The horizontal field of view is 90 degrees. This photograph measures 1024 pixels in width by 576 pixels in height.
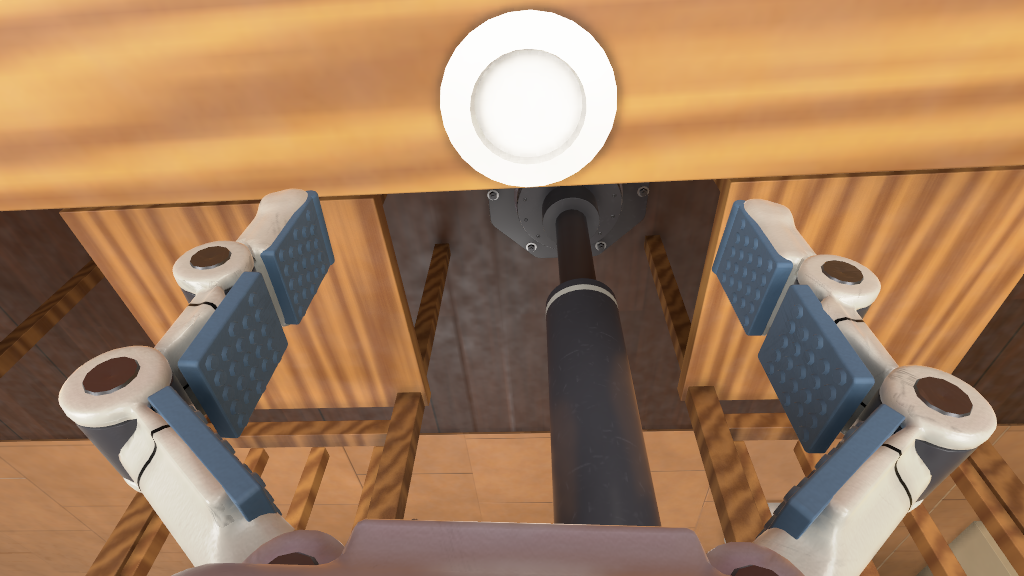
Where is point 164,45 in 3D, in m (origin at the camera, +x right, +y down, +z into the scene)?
(-0.196, -0.137, 0.288)

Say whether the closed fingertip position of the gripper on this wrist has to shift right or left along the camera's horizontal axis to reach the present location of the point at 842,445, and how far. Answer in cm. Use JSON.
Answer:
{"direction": "right", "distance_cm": 4.6}

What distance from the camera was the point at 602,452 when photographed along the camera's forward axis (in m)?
0.569

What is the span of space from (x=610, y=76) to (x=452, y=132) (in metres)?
0.098

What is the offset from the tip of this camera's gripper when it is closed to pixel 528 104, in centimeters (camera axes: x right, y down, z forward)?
(0.7, -9.2, 16.3)

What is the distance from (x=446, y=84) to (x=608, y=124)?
0.098 metres

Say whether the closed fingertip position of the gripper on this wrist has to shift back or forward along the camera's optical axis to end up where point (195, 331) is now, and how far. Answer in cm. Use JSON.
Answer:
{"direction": "back", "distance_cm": 4.5}

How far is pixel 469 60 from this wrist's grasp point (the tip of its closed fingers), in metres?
0.184

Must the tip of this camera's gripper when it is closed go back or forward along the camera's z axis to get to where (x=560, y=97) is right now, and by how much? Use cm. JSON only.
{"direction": "forward", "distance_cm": 16.0}

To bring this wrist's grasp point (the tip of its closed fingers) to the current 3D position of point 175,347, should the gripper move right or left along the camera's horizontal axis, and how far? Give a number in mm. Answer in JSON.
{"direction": "left", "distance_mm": 63}

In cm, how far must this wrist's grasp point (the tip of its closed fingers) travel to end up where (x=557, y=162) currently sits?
19.3

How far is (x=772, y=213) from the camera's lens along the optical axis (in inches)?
4.84

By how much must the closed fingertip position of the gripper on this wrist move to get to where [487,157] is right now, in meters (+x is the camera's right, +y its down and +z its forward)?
(-0.018, -0.065, 0.180)

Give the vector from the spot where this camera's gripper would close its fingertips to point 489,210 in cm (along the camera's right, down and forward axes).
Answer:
(-5.4, -16.0, 102.8)

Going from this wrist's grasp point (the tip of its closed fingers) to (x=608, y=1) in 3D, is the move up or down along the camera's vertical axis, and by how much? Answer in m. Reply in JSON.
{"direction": "up", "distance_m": 0.134}

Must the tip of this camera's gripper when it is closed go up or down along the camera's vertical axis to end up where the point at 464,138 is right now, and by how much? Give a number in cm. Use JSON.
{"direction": "up", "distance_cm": 7.5}

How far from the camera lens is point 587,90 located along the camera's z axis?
291 millimetres

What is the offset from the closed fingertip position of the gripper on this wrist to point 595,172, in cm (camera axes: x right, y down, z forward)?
(5.1, -5.9, 19.2)

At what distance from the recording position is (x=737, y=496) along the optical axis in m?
0.741

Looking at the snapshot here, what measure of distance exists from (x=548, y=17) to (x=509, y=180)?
0.320 ft
